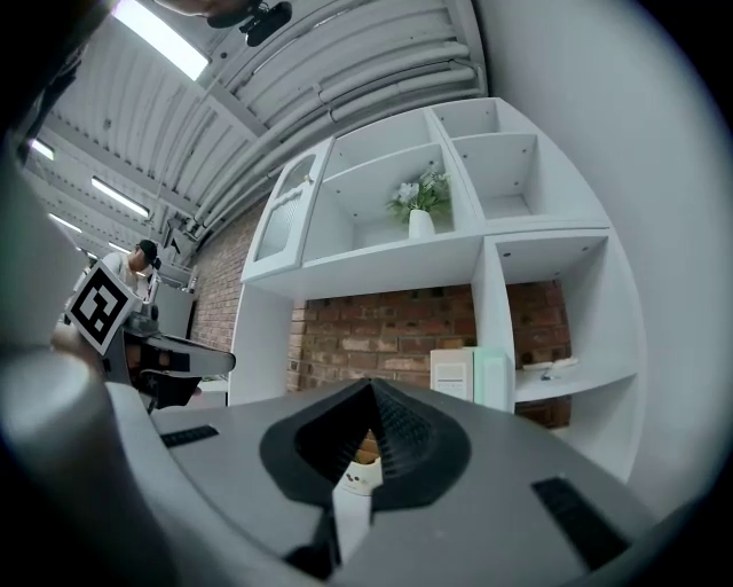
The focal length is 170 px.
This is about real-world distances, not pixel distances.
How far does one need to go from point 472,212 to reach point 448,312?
1.071 ft

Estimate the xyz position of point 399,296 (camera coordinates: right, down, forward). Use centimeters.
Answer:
(10.2, 0.6, 60.7)

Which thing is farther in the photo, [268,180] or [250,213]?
[250,213]

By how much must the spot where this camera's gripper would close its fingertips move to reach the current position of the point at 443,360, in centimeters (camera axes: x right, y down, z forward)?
(10.7, 3.7, 11.0)

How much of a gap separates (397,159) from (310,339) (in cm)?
73.7

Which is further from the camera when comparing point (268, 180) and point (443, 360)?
point (268, 180)

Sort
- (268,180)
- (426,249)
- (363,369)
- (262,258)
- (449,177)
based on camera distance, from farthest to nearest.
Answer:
1. (268,180)
2. (363,369)
3. (262,258)
4. (449,177)
5. (426,249)

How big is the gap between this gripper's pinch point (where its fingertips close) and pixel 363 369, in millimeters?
522

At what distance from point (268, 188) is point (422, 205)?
188.2 cm

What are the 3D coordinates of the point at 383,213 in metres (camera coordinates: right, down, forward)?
(0.048, -0.309, 0.624)

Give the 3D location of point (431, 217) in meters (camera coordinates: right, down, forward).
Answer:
(0.185, -0.235, 0.485)

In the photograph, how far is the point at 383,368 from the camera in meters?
0.56

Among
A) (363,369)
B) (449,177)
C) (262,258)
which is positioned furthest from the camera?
(363,369)

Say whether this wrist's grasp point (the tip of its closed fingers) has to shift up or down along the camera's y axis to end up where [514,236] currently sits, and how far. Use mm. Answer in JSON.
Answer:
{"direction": "up", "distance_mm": 149}

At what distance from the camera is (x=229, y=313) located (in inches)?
44.29

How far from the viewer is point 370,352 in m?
0.59

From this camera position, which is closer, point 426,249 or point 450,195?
point 426,249

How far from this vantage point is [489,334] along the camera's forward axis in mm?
286

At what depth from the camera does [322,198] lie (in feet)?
1.67

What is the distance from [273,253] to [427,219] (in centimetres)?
47.0

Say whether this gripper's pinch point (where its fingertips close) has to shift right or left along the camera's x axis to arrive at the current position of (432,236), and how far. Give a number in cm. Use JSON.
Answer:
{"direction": "right", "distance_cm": 11.7}

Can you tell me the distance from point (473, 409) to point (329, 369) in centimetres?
66.0

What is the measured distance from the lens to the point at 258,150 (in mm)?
1082

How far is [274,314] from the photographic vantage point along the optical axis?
625 millimetres

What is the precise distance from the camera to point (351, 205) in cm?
59.9

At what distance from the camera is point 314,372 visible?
0.67m

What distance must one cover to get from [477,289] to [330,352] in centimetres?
55.8
